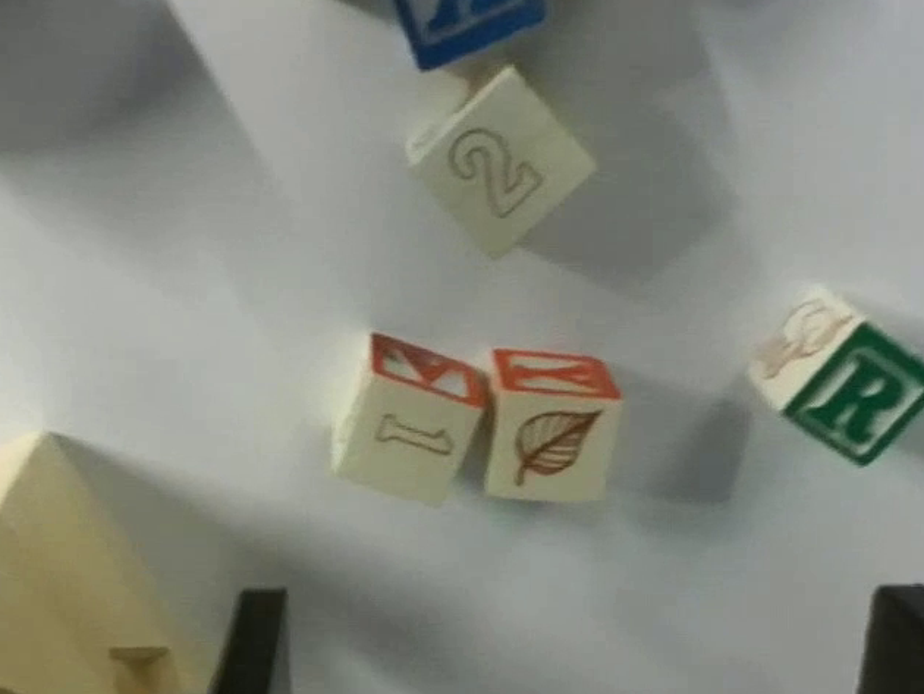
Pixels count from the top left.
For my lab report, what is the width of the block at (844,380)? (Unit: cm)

3.9 cm

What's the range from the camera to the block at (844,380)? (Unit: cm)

26.2 cm

